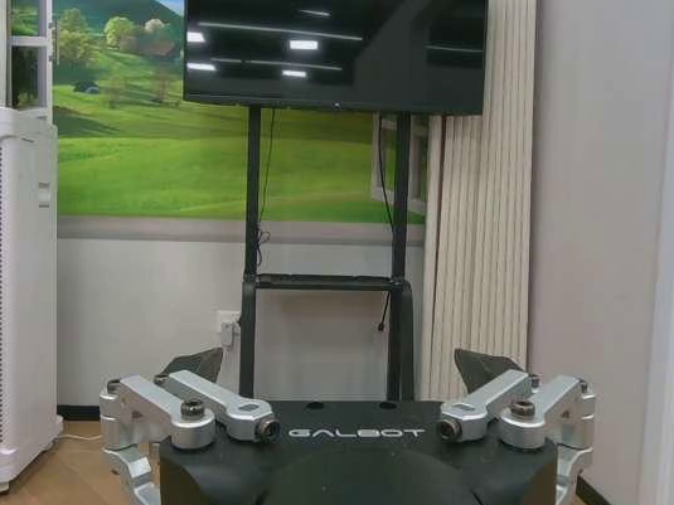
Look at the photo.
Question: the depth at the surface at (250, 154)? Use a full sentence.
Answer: The surface at (250, 154) appears at a camera distance of 1.65 m.

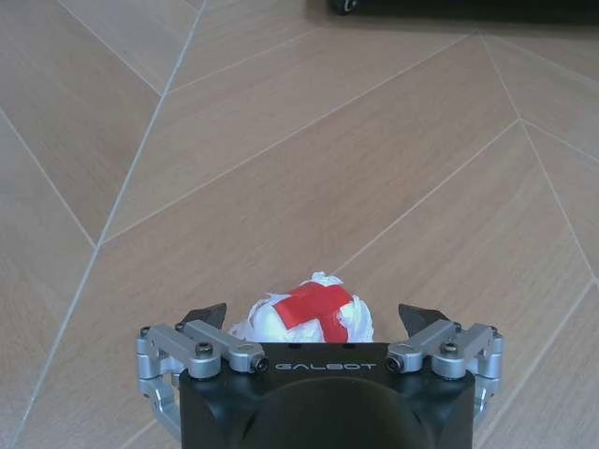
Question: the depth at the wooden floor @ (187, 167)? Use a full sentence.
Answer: The wooden floor @ (187, 167) appears at a camera distance of 0.34 m.

